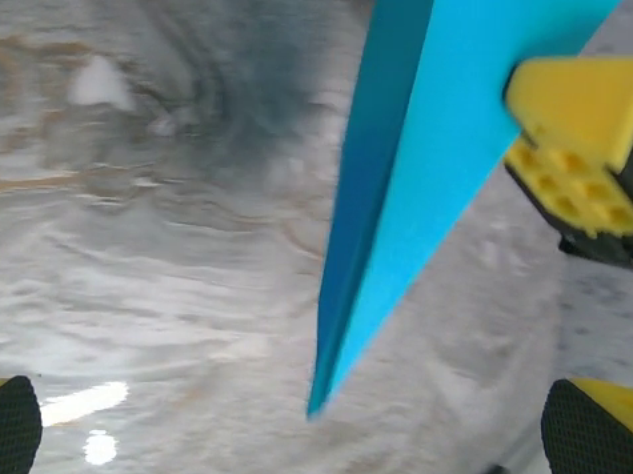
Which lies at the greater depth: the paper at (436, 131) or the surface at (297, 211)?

The surface at (297, 211).

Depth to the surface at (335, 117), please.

Around 27.1 cm.

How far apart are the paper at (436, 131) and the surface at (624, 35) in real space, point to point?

Around 54.1 cm.

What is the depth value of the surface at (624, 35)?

Around 57.0 cm.

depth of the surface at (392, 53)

Around 16.2 cm.

